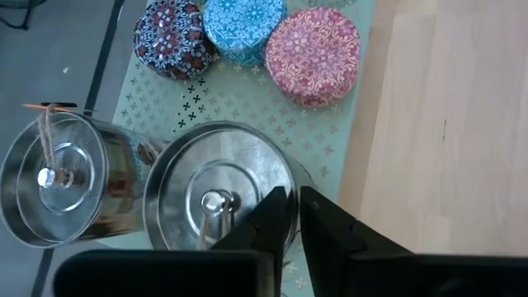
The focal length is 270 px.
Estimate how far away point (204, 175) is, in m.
0.124
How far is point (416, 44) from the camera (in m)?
0.329
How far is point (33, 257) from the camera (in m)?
1.474
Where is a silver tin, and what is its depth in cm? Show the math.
Location: (79, 206)
Edge pixels: (59, 244), (94, 119)
Apparent size = sqrt((94 - 59)**2 + (244 - 119)**2) = 130 px
Physical size ~ 7.0 cm
Depth = focal length * physical size / apparent size = 270 * 7.0 / 130 = 14.5 cm
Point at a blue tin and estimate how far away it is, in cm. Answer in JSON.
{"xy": [241, 21], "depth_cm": 19.2}
